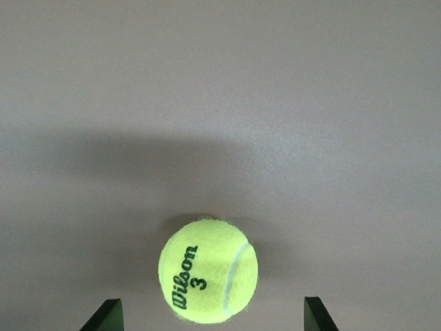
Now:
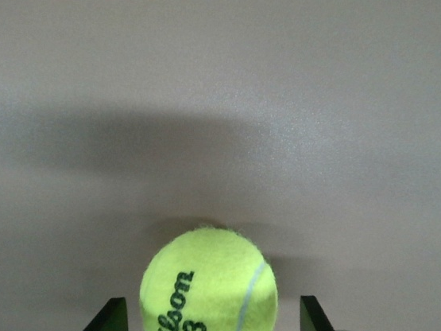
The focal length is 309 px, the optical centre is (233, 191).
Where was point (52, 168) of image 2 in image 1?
[90, 176]
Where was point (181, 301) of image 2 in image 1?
[189, 265]
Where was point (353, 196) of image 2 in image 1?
[319, 196]
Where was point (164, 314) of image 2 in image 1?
[177, 275]
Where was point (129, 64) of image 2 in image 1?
[148, 100]
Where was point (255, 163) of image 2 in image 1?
[242, 172]
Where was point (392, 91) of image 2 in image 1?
[345, 117]
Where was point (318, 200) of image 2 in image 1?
[291, 200]
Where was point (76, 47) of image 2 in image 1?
[110, 88]
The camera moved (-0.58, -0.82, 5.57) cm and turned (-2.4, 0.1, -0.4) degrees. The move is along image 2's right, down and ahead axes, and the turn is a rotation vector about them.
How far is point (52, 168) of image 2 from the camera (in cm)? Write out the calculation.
Match in image 1: (90, 176)
Lens distortion: small
With the camera's turn undone = (90, 176) rotated by (2.4, -0.1, 0.4) degrees = (89, 162)
Disparity in x = 89 - 52 = 37 px
Pixels from centre = 89 - 233 = -144 px
Depth = (focal length × move right - pixels from centre × move ahead) / disparity = (309 × (-0.58) - (-144) × 5.57) / 37 = (-179.22 - (-802.08)) / 37 = 622.86 / 37 = 16.8 cm
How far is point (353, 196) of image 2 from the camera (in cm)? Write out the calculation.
Match in image 1: (319, 196)
Lens distortion: small
With the camera's turn undone = (319, 196) rotated by (2.4, -0.1, 0.4) degrees = (318, 184)
Disparity in x = 318 - 353 = -35 px
Pixels from centre = 318 - 233 = 85 px
Depth = (focal length × move right - pixels from centre × move ahead) / disparity = (309 × (-0.58) - 85 × 5.57) / (-35) = (-179.22 - 473.45) / (-35) = -652.67 / (-35) = 18.6 cm
